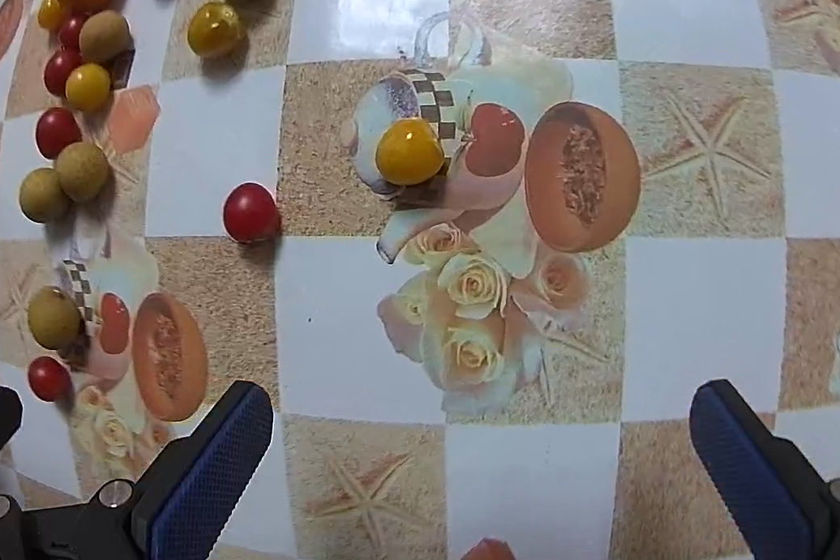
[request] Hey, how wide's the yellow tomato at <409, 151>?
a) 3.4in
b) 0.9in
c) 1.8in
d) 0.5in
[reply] b) 0.9in
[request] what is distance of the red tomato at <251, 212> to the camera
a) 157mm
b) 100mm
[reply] a) 157mm
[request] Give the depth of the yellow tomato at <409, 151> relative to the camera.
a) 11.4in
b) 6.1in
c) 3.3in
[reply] b) 6.1in
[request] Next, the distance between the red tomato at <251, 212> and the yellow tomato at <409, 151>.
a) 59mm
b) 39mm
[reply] a) 59mm
